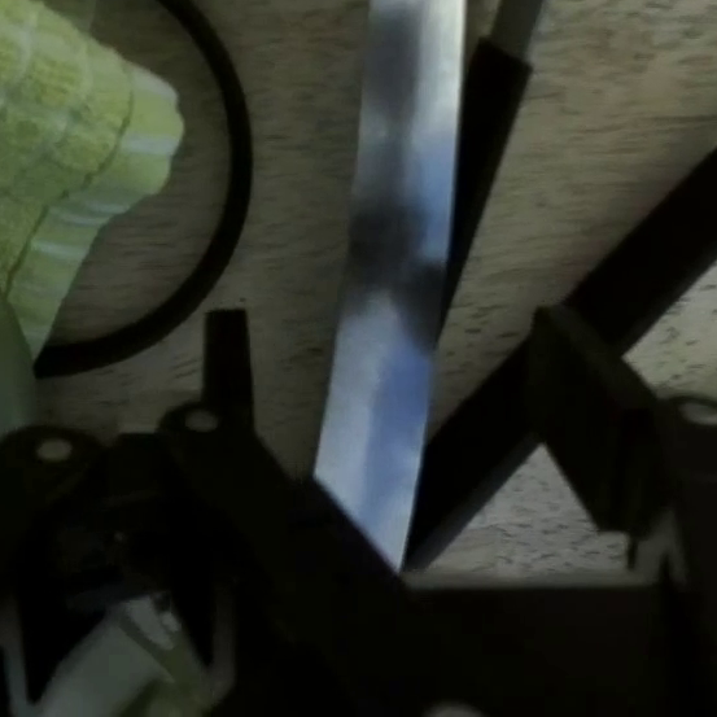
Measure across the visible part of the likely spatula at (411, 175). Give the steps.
True size ~ 1.7 cm
Edge pixels: (355, 169), (455, 180)
Size in pixels = sqrt((455 - 355)**2 + (180 - 169)**2) = 101 px
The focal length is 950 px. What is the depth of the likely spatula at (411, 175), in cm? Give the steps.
Distance from the camera = focal length * true size / size in pixels = 950 * 1.7 / 101 = 16.0 cm
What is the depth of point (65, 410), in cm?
20.1
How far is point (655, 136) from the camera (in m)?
0.184
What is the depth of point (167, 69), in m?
0.170
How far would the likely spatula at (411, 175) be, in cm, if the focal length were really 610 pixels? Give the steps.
Distance from the camera = focal length * true size / size in pixels = 610 * 1.7 / 101 = 10.3 cm
